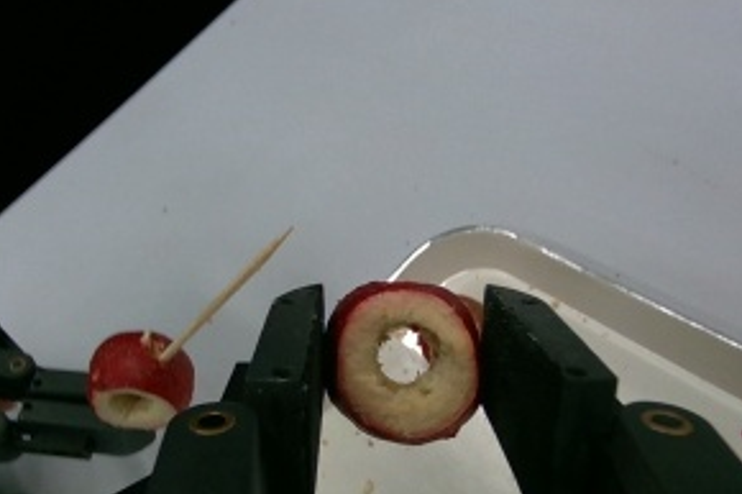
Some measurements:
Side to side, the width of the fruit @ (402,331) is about 2.1 centimeters.
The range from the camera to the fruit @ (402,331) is 8.1 centimeters.
